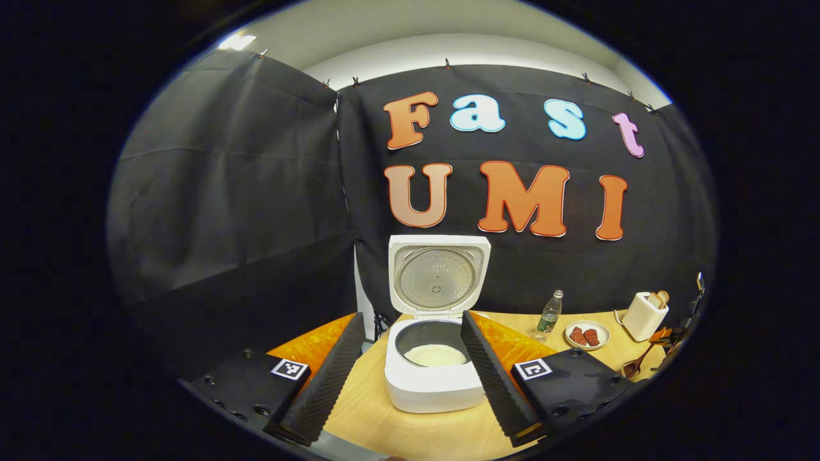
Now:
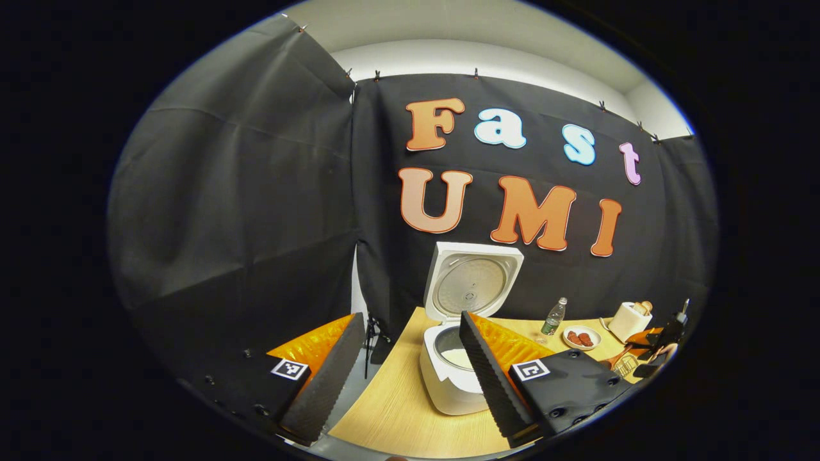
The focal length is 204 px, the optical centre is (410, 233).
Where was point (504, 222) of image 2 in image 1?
[491, 210]
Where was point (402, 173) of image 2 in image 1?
[387, 172]
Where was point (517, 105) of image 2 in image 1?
[493, 88]
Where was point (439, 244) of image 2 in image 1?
[392, 237]
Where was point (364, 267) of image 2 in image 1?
[364, 266]
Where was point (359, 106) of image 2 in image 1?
[343, 113]
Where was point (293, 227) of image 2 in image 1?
[284, 232]
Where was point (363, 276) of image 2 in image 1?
[364, 274]
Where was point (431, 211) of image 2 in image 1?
[417, 206]
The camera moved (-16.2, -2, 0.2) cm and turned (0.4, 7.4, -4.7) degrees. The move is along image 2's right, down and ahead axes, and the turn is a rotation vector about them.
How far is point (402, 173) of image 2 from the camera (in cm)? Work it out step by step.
Same point in image 1: (387, 172)
Lens distortion: too large to triangulate
Depth by eye ~ 89.1 cm
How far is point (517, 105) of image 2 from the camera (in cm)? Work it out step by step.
Same point in image 1: (493, 88)
Lens distortion: too large to triangulate
Depth by eye ~ 67.5 cm
